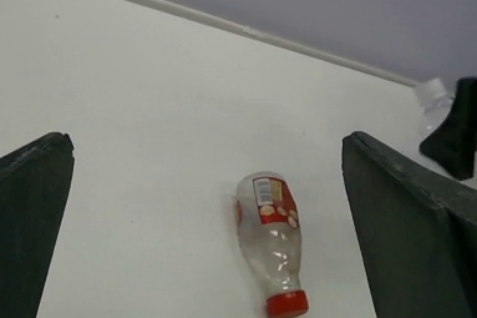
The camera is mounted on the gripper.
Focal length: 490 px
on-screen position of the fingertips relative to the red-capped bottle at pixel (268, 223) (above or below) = Above.
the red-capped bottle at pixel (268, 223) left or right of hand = Right.
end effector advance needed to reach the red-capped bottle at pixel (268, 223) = 12.7 cm.
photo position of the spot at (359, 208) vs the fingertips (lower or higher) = Lower.
